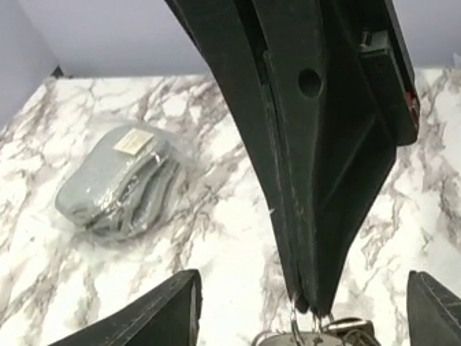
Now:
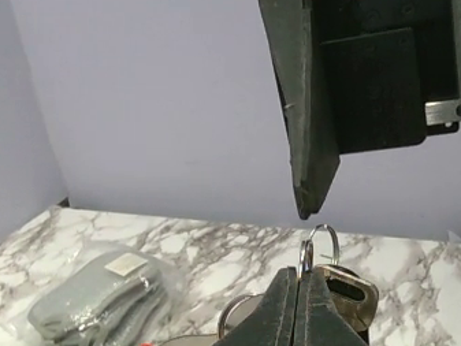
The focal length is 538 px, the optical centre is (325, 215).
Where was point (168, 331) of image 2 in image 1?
[188, 199]
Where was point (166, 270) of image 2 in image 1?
[173, 139]
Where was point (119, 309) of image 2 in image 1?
[138, 188]
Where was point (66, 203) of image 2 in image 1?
[59, 72]
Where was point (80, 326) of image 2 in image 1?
[105, 210]
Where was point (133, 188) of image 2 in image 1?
[122, 47]
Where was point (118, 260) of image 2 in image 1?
[125, 138]
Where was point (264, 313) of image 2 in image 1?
on the gripper
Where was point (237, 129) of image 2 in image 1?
out of view
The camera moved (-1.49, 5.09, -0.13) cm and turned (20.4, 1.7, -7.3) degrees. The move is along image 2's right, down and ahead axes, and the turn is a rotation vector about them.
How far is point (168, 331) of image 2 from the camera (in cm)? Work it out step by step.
Match in image 1: (188, 199)
Lens distortion: small
Without the rotation = (188, 199) rotated by (-20.4, -1.7, 7.3) degrees = (154, 377)
Parallax in y = 377 - 331 = 46 px
Pixels from centre = 377 - 215 = 162 px
Depth = (focal length * move down - pixels from centre * move ahead) / parallax = (538 * 5.09 - 162 * (-0.13)) / 46 = (2738.42 - (-21.06)) / 46 = 2759.48 / 46 = 60.0 cm
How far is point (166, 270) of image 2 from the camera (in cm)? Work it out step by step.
Match in image 1: (173, 139)
Lens distortion: small
Without the rotation = (173, 139) rotated by (-20.4, -1.7, 7.3) degrees = (153, 312)
Parallax in y = 312 - 270 = 42 px
Pixels from centre = 312 - 215 = 97 px
Depth = (focal length * move down - pixels from centre * move ahead) / parallax = (538 * 5.09 - 97 * (-0.13)) / 42 = (2738.42 - (-12.61)) / 42 = 2751.03 / 42 = 65.5 cm
